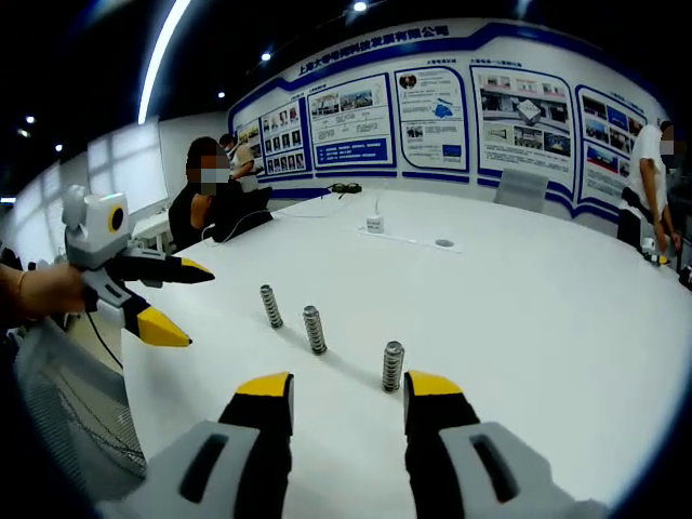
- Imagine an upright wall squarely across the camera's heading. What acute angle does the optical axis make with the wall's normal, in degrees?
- about 26 degrees
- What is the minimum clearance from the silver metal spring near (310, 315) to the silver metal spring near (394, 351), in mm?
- about 75 mm
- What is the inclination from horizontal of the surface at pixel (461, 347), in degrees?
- about 0 degrees
